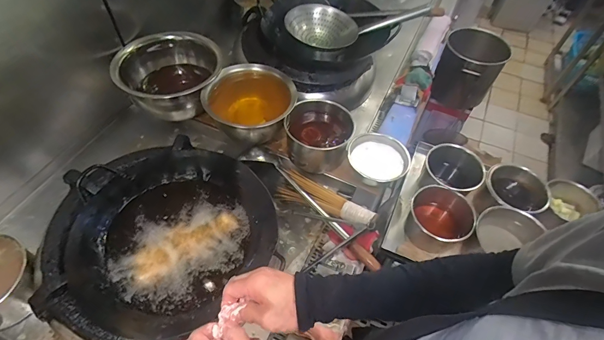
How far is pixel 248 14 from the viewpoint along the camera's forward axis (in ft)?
4.330

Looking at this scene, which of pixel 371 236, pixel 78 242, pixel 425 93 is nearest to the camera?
pixel 78 242

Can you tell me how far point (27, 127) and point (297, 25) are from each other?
0.876 meters

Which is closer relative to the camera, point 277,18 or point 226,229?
point 226,229

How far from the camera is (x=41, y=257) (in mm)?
702

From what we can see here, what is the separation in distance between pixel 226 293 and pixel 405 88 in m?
0.918

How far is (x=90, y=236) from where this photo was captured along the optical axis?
72.8 centimetres

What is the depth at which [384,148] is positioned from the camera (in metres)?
0.942

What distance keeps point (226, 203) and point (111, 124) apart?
559mm

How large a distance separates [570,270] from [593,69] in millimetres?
2108

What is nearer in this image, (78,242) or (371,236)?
(78,242)

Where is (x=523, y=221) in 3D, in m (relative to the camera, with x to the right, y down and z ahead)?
(0.533, 0.122, 0.796)

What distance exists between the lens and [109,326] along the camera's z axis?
63.4cm

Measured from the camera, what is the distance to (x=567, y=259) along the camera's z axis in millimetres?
276

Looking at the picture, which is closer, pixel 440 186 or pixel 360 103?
pixel 440 186

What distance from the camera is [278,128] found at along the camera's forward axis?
93.4 centimetres

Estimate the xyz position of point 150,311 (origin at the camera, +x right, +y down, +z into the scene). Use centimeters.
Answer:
(-31.0, 29.0, 67.9)

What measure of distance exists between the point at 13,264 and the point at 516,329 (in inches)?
37.02

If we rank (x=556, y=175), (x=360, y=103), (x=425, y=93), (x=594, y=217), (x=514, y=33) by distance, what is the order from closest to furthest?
1. (x=594, y=217)
2. (x=425, y=93)
3. (x=360, y=103)
4. (x=556, y=175)
5. (x=514, y=33)

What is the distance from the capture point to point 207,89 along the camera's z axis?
916 millimetres

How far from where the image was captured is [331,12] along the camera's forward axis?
3.917 feet

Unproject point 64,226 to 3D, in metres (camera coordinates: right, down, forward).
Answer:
(-0.528, 0.126, 0.739)

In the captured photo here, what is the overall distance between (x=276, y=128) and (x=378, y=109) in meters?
0.483
